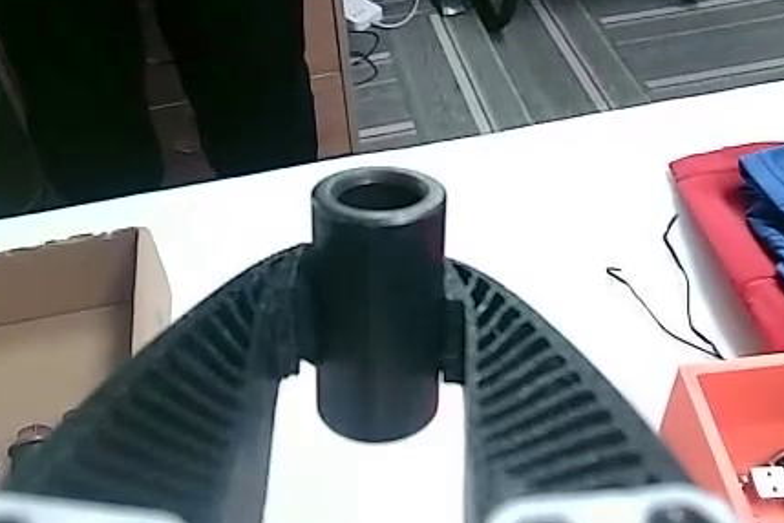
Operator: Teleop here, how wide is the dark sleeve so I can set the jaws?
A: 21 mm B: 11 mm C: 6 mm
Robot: A
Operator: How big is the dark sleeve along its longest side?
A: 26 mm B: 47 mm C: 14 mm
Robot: B
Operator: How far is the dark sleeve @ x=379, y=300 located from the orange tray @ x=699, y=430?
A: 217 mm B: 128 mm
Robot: A
